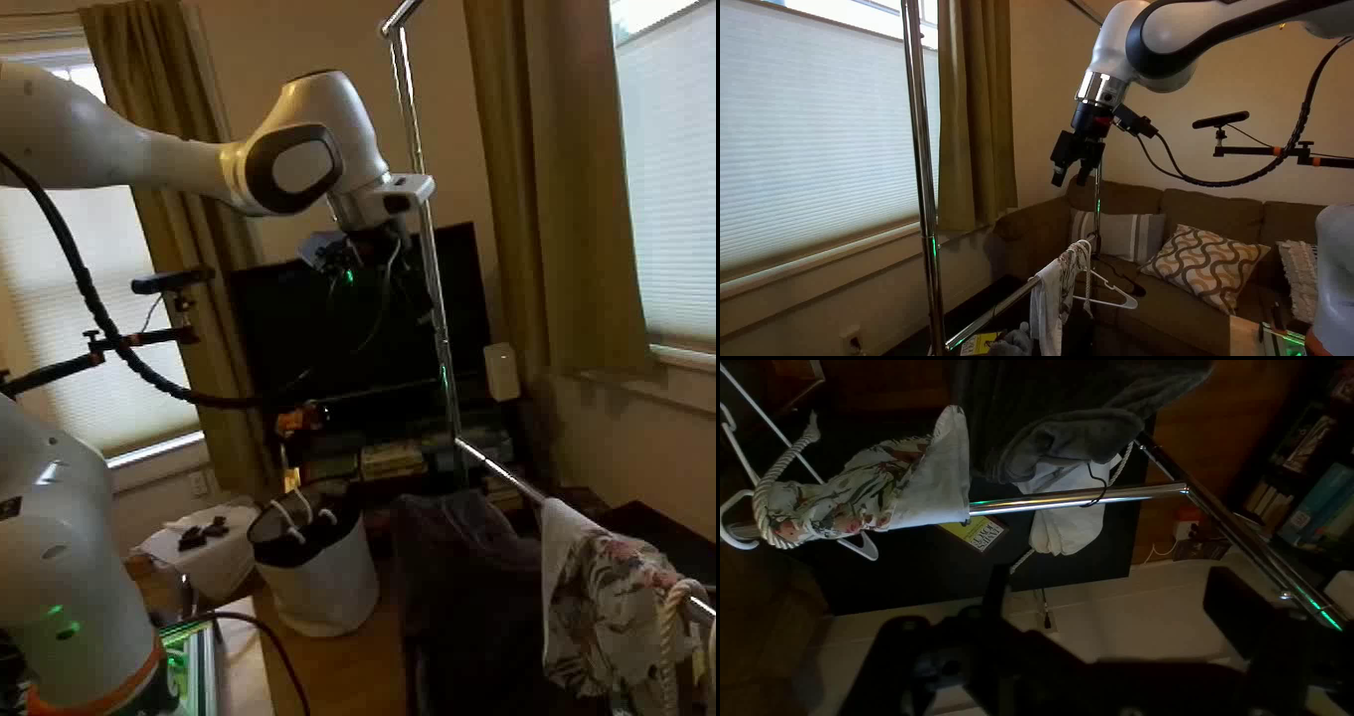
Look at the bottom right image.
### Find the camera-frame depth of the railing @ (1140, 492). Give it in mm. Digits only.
481

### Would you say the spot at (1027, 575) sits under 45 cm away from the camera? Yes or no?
no

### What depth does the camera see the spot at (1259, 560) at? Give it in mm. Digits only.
382

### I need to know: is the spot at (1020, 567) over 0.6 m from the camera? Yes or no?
yes

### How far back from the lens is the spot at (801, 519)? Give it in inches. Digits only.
16.7

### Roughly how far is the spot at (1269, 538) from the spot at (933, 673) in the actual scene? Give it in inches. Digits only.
64.0

